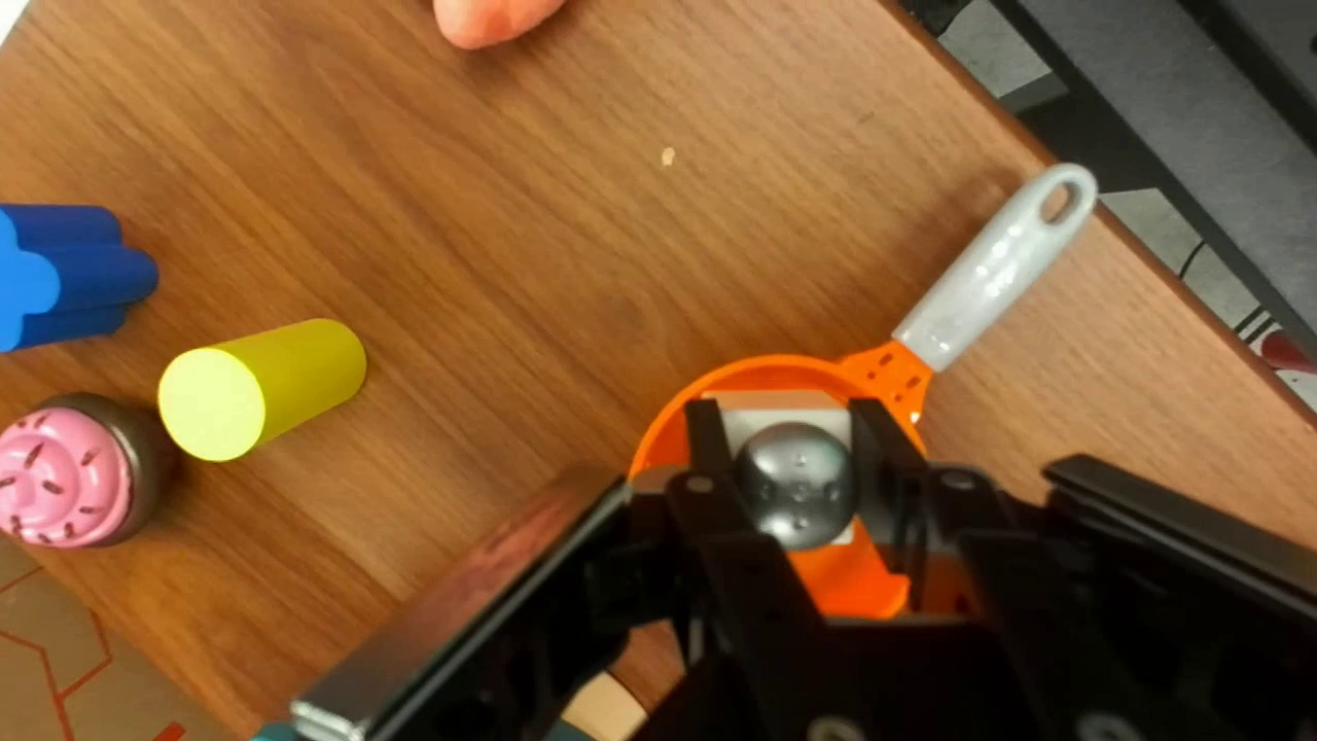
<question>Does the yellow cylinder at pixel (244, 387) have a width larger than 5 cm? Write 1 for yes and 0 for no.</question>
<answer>0</answer>
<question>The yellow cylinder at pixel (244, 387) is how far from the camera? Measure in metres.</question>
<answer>That's 0.201 m.</answer>
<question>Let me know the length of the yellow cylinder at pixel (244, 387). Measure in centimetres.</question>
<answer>Approximately 6.2 cm.</answer>
